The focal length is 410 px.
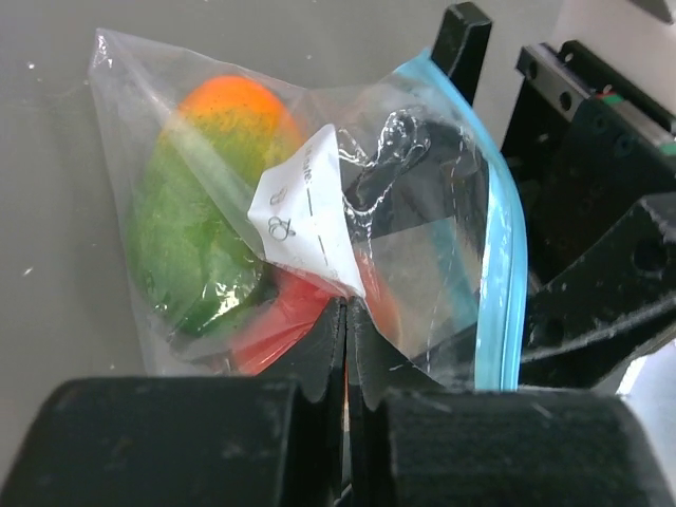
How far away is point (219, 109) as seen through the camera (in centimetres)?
18.2

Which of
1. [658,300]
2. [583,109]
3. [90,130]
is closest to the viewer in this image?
[658,300]

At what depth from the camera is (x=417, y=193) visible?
14.6 centimetres

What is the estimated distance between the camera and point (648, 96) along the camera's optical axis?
0.112 m

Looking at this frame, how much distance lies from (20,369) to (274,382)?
176 mm

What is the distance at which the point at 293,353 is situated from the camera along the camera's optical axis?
0.309 feet

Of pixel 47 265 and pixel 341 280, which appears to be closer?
pixel 341 280

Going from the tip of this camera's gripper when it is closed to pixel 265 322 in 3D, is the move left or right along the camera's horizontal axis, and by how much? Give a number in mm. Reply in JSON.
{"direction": "left", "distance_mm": 33}

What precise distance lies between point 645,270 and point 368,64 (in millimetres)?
245

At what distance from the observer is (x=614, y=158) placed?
0.113 meters

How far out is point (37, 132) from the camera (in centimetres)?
17.9

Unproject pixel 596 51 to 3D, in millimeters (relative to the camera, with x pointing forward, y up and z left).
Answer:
(125, 62, -78)

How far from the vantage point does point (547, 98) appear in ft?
0.455

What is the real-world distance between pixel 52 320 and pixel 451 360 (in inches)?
6.24

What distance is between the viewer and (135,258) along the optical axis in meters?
0.182

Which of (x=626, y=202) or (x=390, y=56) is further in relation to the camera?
(x=390, y=56)

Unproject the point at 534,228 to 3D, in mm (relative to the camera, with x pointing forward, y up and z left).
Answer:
(150, 9, -70)

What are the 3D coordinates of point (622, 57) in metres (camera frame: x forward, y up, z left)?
(0.118, 0.057, -0.081)

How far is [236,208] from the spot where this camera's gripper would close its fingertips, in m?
0.059

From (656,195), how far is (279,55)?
0.730 ft

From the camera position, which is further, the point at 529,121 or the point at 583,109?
the point at 529,121

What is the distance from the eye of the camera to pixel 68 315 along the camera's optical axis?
0.561 feet

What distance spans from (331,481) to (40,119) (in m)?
0.197

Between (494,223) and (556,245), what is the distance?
33mm

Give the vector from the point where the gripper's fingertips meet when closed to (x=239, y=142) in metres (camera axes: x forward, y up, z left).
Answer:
(0.026, 0.067, 0.045)

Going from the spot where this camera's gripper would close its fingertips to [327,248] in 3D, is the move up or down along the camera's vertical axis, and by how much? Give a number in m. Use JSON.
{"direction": "up", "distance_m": 0.021}

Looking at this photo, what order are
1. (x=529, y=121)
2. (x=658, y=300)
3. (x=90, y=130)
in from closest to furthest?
(x=658, y=300) < (x=529, y=121) < (x=90, y=130)
